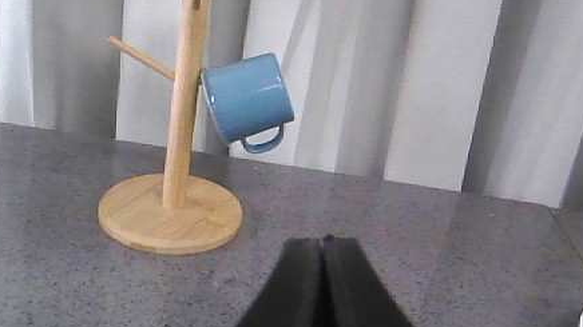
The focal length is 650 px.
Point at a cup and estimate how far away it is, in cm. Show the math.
Position in the image: (245, 92)
Endpoints: (212, 117), (288, 95)
Apparent size = √((288 − 212)² + (117 − 95)²) = 79 px
Physical size ≈ 6.7 cm
Depth = focal length × physical size / apparent size = 650 × 6.7 / 79 = 55.1 cm
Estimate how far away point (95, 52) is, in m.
0.749
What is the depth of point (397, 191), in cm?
75.1
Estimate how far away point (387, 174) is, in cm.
77.8
